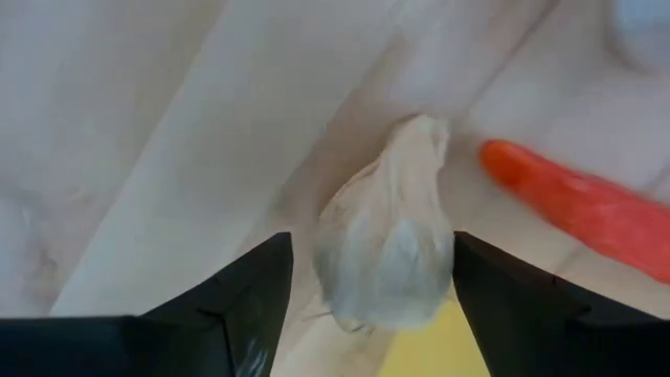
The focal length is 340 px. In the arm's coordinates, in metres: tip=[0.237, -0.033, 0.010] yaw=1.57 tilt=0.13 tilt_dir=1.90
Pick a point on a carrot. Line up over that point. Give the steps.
Carrot: pixel (586, 209)
Spot straight below the gripper: (369, 247)
Gap right in the picture ≈ 0.070 m
Gap up in the picture ≈ 0.012 m
Picture right, in the arm's axes = (cos(yaw), sin(yaw)) = (cos(1.57), sin(1.57)) = (0.001, 1.000)
Picture up, in the arm's axes = (-sin(yaw), cos(yaw)) = (-1.000, 0.001)
Move = gap right · picture right + gap up · picture up = 0.070 · (0.001, 1.000) + 0.012 · (-1.000, 0.001) = (-0.012, 0.070) m
New position = tip + move = (0.237, -0.033) + (-0.012, 0.070) = (0.225, 0.037) m
Length of the move = √((-0.012)² + 0.070²) = 0.071 m
Lined up before moving (within 0.02 m)? 0.071 ≥ 0.02, so no
